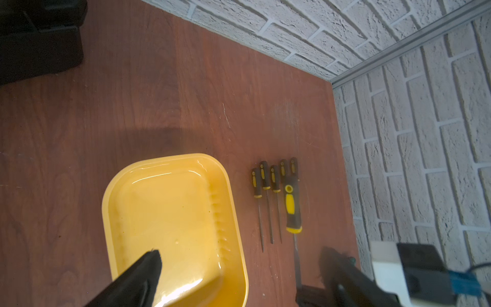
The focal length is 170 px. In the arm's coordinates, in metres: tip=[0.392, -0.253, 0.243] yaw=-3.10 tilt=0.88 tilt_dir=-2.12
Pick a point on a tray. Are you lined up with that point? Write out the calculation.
Tray: at (169, 208)
Where the gripper would land if lowered straight down: (163, 218)
Offset right in the picture ~ 0.008 m
Offset up in the picture ~ 0.015 m
Picture right, in the arm's axes = (cos(yaw), sin(yaw)) = (cos(-3.10), sin(-3.10)) = (-0.999, -0.042)
Picture up, in the arm's axes = (-sin(yaw), cos(yaw)) = (0.042, -0.999)
Move = offset right * picture right + offset up * picture up = 0.008 * (-0.999, -0.042) + 0.015 * (0.042, -0.999) = (-0.007, -0.015) m
Target = tip + move = (0.392, -0.253) + (-0.007, -0.015) = (0.385, -0.268) m
Length of the move = sqrt((-0.007)**2 + (-0.015)**2) = 0.017 m
Lined up (within 0.02 m)? 0.017 < 0.02, so yes
